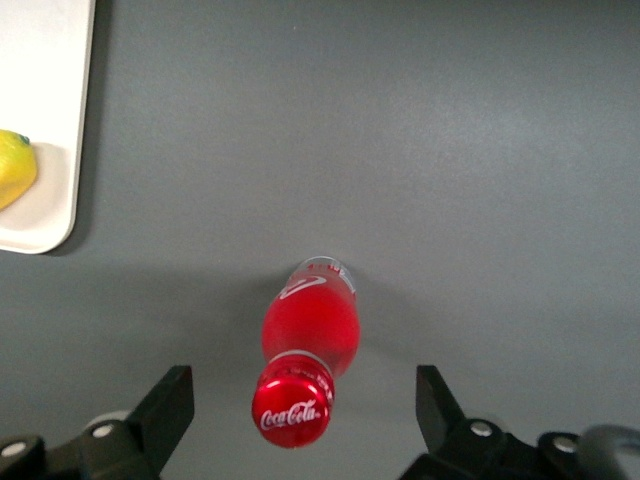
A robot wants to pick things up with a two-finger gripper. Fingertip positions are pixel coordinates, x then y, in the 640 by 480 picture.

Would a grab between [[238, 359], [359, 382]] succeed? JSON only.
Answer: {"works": true}

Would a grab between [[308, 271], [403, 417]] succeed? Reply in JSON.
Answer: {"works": false, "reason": "slips"}

